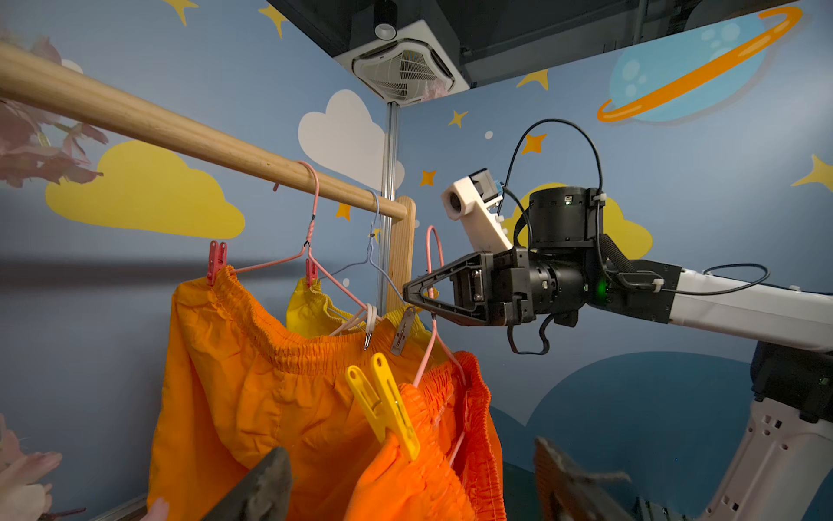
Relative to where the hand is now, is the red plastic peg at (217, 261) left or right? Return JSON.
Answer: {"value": "left"}
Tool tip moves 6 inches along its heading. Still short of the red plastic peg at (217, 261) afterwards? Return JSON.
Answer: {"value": true}
